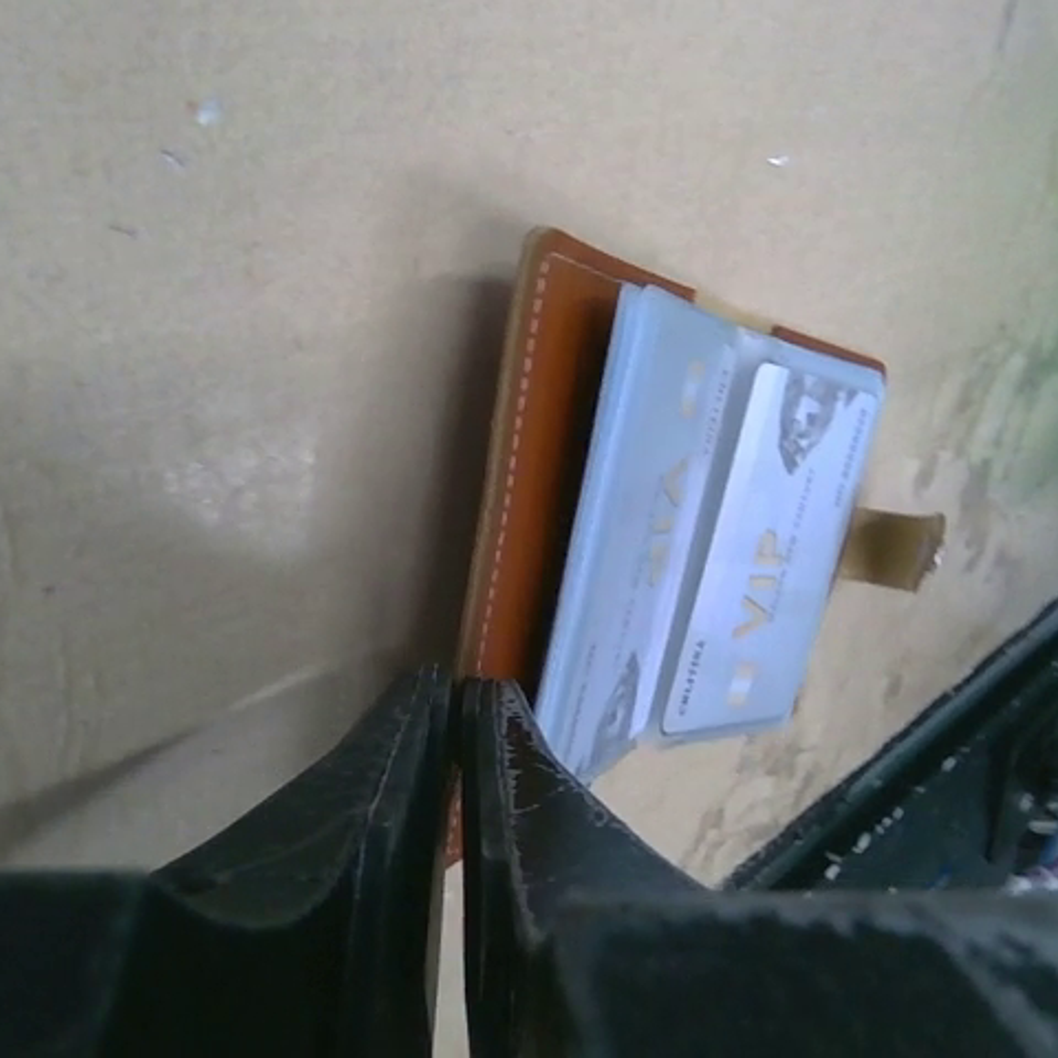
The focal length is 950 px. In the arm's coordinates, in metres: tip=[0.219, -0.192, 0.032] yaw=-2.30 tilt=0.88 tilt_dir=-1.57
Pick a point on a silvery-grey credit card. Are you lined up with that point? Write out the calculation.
Silvery-grey credit card: pixel (807, 413)
Spot straight below the gripper: (365, 640)
Error right in the picture ≈ 0.104 m
Error up in the picture ≈ 0.030 m
Picture right, in the arm's axes = (cos(yaw), sin(yaw)) = (cos(-2.30), sin(-2.30)) = (-0.666, -0.746)
Picture up, in the arm's axes = (-sin(yaw), cos(yaw)) = (0.746, -0.666)
Move = error right * picture right + error up * picture up = 0.104 * (-0.666, -0.746) + 0.030 * (0.746, -0.666) = (-0.047, -0.098) m
Target = tip + move = (0.219, -0.192) + (-0.047, -0.098) = (0.172, -0.290) m
Distance to move = sqrt((-0.047)^2 + (-0.098)^2) = 0.109 m
Lined up (within 0.02 m)? 0.109 >= 0.02, so no
